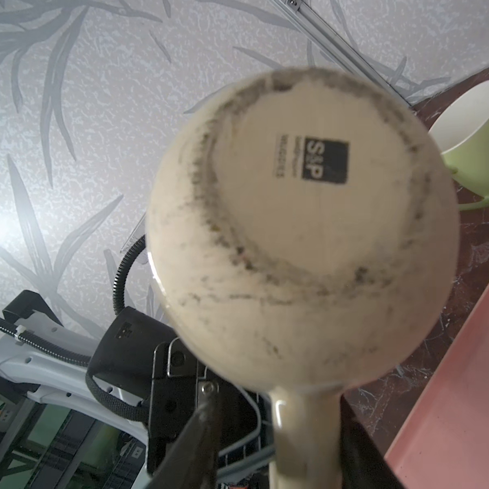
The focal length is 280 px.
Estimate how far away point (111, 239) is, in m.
0.68
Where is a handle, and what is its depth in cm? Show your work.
Pixel: (305, 415)
Opposite edges: (273, 438), (339, 438)
Span in pixels = 339 - 273 = 66 px
Actual span ≈ 1.7 cm
Distance from the camera = focal length * actual span / span in pixels = 280 * 1.7 / 66 = 7.2 cm
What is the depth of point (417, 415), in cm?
26.1
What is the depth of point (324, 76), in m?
0.07
